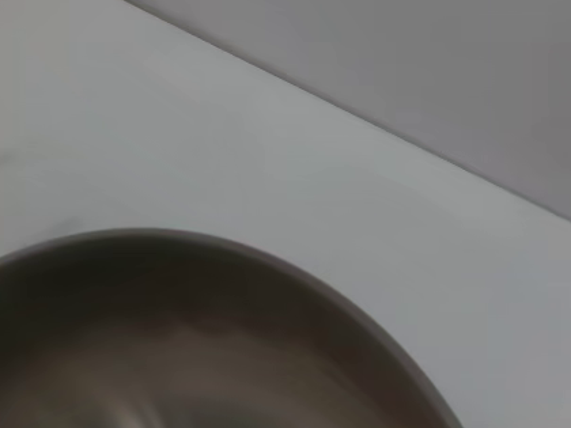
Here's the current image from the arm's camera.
Prompt: Looking at this photo, what's the depth of the grey wall @ (464,4)?
Response: Close to 397 mm.

Prompt: What's the camera's distance to the surface at (526,12)?
Response: Estimated at 379 mm.

Prompt: Kindly provide the distance between the grey wall @ (464,4) and the surface at (564,171).
Response: Around 107 mm, point to point.

Prompt: Which is closest to the camera between the surface at (564,171) and the surface at (559,34)?
Response: The surface at (559,34) is closer.

Prompt: Say the depth of the surface at (344,247).
Response: Close to 429 mm.

Prompt: The surface at (102,109) — depth?
Response: That's 504 mm.

Prompt: Is the distance from the camera to the surface at (33,61) smaller than the distance from the camera to the surface at (564,30)?
Response: no

